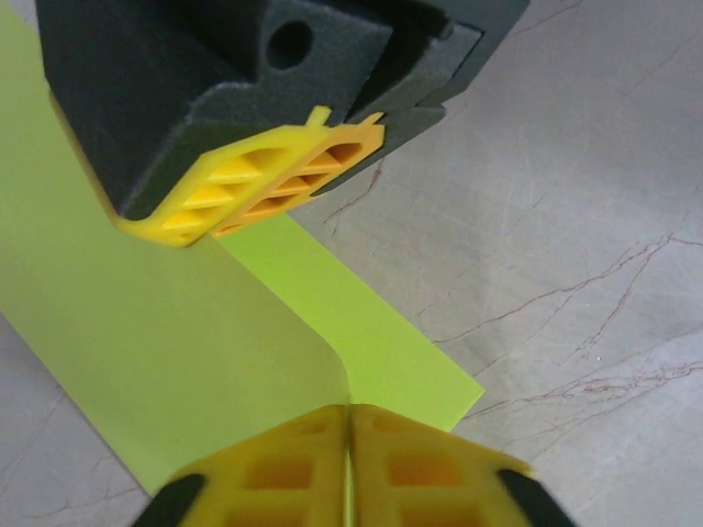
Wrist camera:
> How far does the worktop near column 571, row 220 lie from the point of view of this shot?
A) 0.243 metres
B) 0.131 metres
B
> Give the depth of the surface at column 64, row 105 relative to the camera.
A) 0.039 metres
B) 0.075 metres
B
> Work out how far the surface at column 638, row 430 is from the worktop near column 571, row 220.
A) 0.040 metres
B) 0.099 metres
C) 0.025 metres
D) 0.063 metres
D
